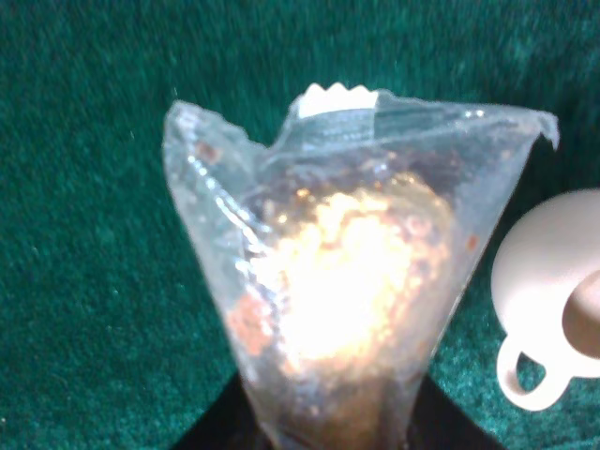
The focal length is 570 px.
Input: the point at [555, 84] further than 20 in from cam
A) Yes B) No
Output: B
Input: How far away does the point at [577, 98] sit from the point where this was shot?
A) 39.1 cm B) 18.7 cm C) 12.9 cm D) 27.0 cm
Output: D
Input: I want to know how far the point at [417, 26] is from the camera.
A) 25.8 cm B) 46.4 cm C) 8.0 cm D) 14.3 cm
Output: A
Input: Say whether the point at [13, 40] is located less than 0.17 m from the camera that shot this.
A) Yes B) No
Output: B
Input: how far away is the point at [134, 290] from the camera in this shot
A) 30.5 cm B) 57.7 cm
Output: A
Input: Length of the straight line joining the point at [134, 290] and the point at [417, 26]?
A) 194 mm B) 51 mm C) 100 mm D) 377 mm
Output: A
